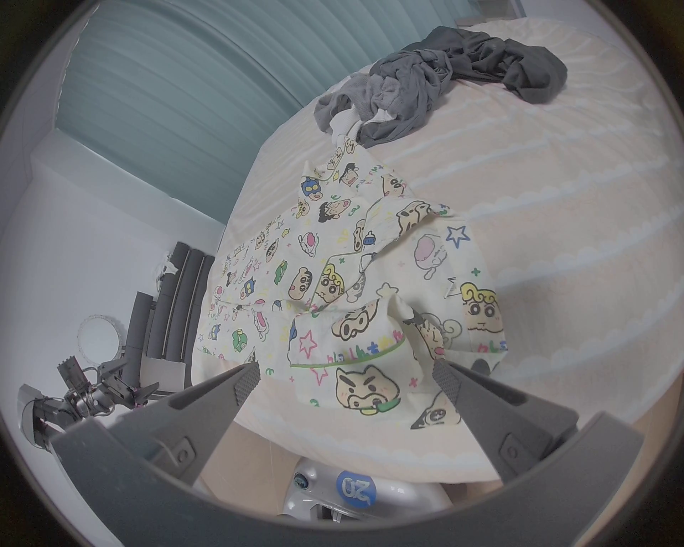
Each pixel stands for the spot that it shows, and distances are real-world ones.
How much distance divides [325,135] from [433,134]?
1.180 ft

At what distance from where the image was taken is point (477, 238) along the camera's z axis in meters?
0.16

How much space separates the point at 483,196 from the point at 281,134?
108.7 cm

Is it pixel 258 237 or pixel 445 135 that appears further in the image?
pixel 258 237

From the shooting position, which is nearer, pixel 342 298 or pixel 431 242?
pixel 431 242

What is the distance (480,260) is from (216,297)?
0.58 meters

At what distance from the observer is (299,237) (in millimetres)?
325

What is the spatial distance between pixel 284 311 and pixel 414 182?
10.14 inches

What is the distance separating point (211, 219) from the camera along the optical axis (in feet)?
6.48

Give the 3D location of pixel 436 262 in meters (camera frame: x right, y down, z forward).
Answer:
(0.093, -0.011, 0.170)

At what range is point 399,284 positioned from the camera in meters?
0.19

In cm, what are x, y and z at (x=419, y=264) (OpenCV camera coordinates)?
(8.0, -1.0, 18.1)

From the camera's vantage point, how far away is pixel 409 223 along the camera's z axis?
18.0 cm

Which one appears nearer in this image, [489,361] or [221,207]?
[489,361]

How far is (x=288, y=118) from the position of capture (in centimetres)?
112.0

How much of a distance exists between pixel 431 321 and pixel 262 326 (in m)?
0.25

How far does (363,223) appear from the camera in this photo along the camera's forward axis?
0.24 metres

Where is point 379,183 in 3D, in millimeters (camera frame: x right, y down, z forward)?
(52, -125, 238)

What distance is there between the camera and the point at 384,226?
201mm

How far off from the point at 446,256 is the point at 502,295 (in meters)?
0.06

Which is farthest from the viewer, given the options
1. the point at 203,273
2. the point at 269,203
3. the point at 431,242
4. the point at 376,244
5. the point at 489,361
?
the point at 203,273

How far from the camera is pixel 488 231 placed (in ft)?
0.50

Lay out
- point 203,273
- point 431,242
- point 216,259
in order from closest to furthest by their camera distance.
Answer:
point 431,242
point 216,259
point 203,273
